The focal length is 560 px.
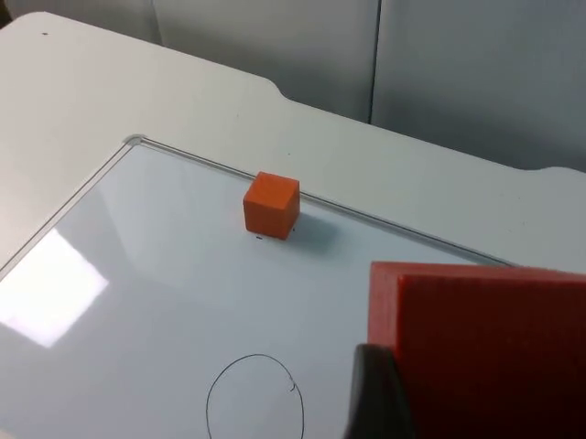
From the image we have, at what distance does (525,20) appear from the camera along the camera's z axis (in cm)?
62.8

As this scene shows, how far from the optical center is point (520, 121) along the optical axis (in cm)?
72.4

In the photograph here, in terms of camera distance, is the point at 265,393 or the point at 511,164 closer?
the point at 265,393

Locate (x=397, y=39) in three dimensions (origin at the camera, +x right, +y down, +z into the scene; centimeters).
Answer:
(13.6, -25.3, 72.4)

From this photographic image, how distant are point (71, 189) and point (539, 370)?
2.221ft

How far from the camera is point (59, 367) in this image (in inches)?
21.39

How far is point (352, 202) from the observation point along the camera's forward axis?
2.196ft

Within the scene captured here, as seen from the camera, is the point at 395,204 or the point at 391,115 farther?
the point at 391,115

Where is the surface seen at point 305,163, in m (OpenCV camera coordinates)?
(0.017, -0.093, 0.716)

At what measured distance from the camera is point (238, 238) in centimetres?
63.3

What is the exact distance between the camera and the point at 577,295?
10.7 centimetres

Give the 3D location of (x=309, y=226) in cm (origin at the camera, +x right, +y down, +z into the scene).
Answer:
(2.0, -1.1, 64.1)

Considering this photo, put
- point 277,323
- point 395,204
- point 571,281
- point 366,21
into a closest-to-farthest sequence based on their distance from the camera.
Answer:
1. point 571,281
2. point 277,323
3. point 395,204
4. point 366,21

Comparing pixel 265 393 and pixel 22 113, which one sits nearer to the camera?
pixel 265 393

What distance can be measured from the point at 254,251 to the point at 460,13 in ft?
1.210

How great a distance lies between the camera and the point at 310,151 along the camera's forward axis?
729 millimetres

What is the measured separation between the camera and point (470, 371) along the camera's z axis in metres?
0.108

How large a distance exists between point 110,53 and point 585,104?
2.238 ft

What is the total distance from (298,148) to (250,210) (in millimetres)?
163

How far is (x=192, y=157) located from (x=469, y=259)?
362 mm

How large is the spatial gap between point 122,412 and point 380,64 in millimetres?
543

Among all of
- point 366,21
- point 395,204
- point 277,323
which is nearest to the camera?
point 277,323

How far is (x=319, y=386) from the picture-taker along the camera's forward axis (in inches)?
20.45
